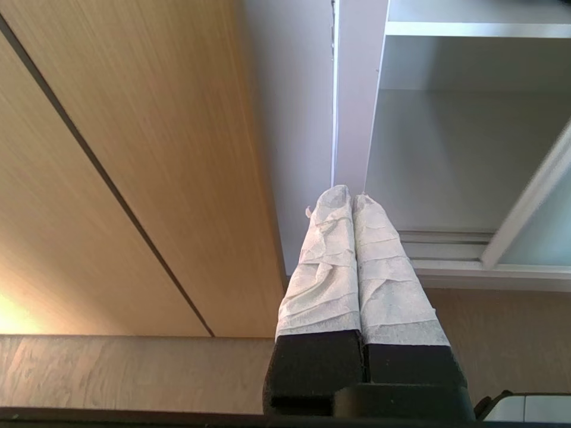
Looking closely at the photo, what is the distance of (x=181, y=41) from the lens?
268 mm

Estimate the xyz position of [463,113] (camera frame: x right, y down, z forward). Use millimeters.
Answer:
(480, -270, 1018)

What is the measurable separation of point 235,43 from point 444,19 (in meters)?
0.35

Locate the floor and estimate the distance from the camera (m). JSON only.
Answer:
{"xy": [524, 332], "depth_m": 0.772}

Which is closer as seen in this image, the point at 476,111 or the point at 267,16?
the point at 267,16

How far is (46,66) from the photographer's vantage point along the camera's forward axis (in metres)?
0.29

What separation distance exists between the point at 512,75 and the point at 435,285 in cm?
63.1

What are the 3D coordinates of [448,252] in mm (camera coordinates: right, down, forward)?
(353, 83, 815)

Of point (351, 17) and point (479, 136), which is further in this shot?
point (479, 136)

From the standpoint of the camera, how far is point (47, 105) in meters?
0.31

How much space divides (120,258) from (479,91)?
102.4 cm

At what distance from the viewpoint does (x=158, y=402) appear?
2.357 feet

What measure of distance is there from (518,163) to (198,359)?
864 millimetres

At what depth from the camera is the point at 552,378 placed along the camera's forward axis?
2.349ft

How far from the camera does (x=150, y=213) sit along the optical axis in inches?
16.73

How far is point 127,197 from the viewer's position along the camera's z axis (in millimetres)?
403

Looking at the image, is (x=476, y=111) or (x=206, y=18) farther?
(x=476, y=111)

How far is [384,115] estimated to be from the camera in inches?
39.90
